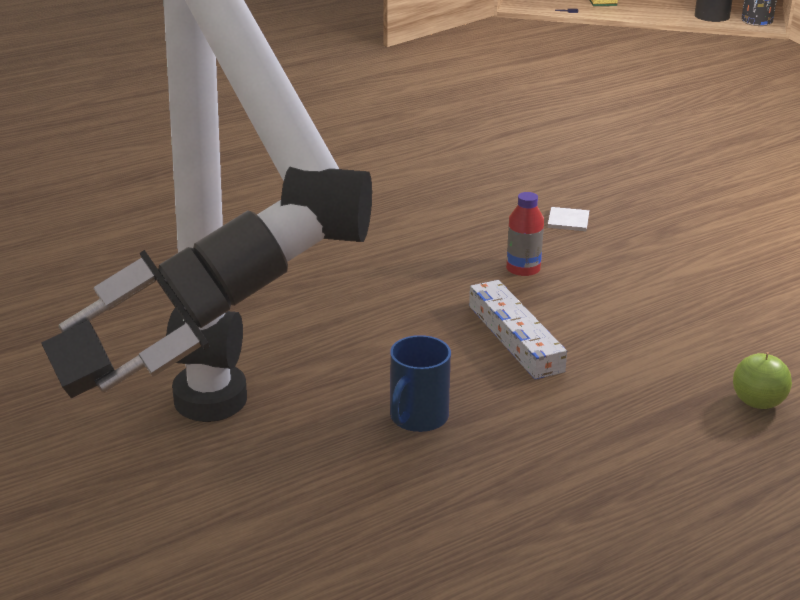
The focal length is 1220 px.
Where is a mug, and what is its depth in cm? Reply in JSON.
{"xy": [419, 386], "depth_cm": 150.6}
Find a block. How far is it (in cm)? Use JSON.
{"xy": [77, 358], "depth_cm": 113.6}
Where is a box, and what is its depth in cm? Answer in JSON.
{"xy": [518, 329], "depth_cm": 168.4}
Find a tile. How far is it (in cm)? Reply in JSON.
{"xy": [568, 219], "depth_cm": 203.3}
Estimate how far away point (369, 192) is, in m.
1.238
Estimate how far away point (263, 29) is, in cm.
288.3
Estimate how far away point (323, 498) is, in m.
1.430
